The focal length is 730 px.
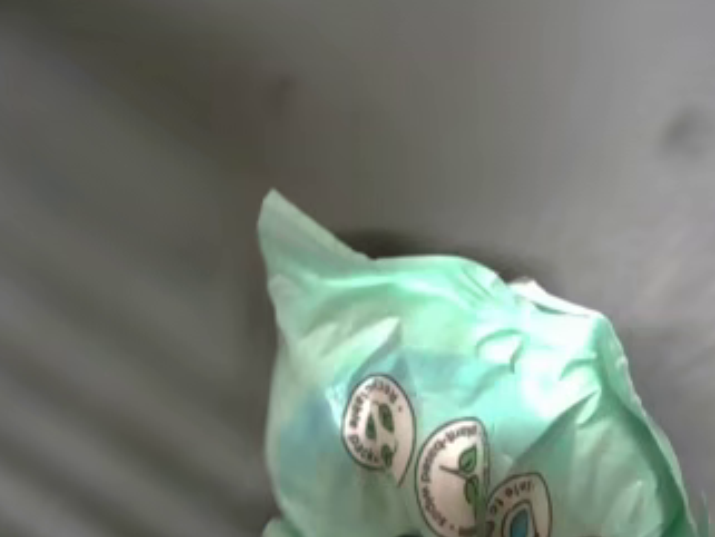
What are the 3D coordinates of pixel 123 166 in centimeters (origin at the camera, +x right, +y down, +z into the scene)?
(-3.6, -1.6, 12.3)

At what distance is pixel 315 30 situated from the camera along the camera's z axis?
11.5 centimetres

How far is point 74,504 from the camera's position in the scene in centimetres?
12.9

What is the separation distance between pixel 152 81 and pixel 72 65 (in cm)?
1.3

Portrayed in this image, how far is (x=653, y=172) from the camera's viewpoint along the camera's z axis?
103mm

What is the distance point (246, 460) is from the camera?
0.397 feet

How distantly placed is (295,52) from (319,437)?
0.058 m

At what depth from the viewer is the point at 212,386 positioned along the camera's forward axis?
0.122 m

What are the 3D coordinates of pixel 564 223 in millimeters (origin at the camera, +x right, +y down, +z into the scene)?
(31, -7, 107)

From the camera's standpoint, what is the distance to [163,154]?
0.122m

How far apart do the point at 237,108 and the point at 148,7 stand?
0.80 inches

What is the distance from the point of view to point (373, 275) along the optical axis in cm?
10.1

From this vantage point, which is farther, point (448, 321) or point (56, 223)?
point (56, 223)

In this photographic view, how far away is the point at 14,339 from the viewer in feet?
0.425

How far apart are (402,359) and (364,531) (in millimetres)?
22

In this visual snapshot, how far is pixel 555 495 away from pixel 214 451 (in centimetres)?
6.2

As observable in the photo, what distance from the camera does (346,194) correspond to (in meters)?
0.115

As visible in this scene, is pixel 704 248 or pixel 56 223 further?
pixel 56 223

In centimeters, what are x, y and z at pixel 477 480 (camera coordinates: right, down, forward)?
(1.4, 2.5, 8.2)

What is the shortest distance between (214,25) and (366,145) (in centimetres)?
2.9
